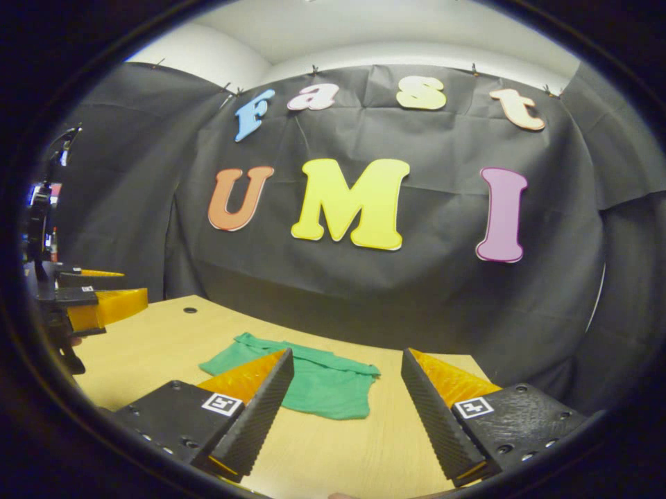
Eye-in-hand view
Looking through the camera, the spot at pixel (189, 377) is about 33.9 cm away.
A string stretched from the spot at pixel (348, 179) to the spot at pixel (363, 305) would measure 44.6 cm.
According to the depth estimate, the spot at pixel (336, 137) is 72.3 cm from the camera.
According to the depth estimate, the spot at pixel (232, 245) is 78.4 cm from the camera.
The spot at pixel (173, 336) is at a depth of 48.7 cm.
